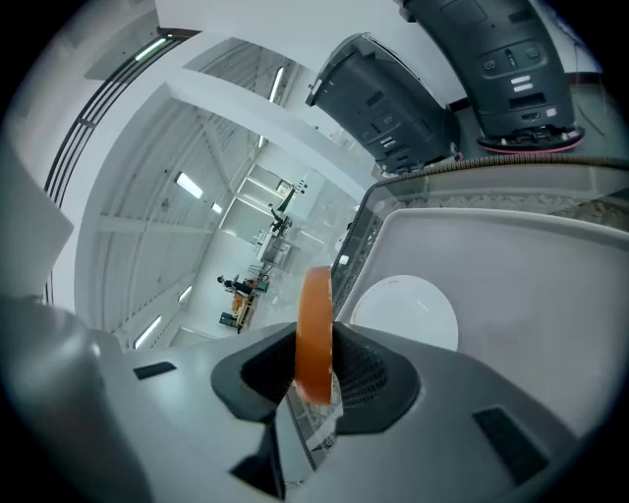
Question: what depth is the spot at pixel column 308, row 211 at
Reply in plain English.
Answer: The depth of the spot at pixel column 308, row 211 is 4119 mm.

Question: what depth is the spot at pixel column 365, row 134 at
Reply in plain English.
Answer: The depth of the spot at pixel column 365, row 134 is 863 mm.

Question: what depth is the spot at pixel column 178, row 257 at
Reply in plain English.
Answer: The depth of the spot at pixel column 178, row 257 is 3223 mm.

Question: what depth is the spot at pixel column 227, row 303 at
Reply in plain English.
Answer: The depth of the spot at pixel column 227, row 303 is 5725 mm.

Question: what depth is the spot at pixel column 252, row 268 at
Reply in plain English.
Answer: The depth of the spot at pixel column 252, row 268 is 6025 mm.

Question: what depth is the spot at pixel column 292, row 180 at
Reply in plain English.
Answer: The depth of the spot at pixel column 292, row 180 is 6518 mm.

